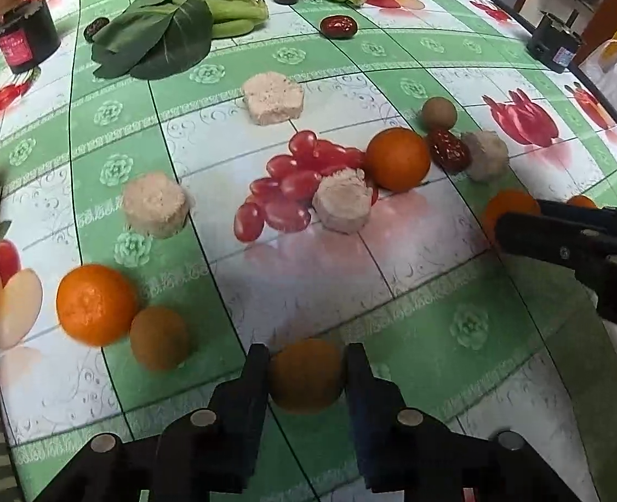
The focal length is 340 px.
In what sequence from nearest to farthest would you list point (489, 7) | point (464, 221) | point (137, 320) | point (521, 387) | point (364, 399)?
1. point (364, 399)
2. point (137, 320)
3. point (521, 387)
4. point (464, 221)
5. point (489, 7)

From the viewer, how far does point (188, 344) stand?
11.5 cm

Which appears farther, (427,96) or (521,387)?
(427,96)

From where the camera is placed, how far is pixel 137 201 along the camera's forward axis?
129 mm

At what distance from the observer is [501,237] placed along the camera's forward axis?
0.13m

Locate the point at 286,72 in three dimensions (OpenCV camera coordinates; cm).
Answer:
(-1.4, -11.5, 19.7)

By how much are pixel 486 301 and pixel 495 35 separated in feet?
1.11

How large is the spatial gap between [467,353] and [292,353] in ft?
0.27

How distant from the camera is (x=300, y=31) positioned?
225 millimetres

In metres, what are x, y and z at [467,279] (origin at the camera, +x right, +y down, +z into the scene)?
(0.078, 0.013, 0.151)

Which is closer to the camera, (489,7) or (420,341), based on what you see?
(420,341)

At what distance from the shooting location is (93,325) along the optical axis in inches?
3.93

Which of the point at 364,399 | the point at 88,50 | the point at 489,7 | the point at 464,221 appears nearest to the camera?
the point at 364,399

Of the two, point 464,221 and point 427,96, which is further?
point 427,96

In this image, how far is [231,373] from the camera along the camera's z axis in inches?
4.82

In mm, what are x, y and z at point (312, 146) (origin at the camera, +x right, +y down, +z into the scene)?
(2, -54, 171)

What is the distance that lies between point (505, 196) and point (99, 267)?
0.582 ft

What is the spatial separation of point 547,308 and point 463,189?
83 mm

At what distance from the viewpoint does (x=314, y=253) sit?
147 mm

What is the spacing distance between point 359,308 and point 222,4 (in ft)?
0.73

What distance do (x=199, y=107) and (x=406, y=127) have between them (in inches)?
4.82

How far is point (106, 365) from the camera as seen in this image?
0.381 ft

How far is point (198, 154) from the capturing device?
0.16 metres
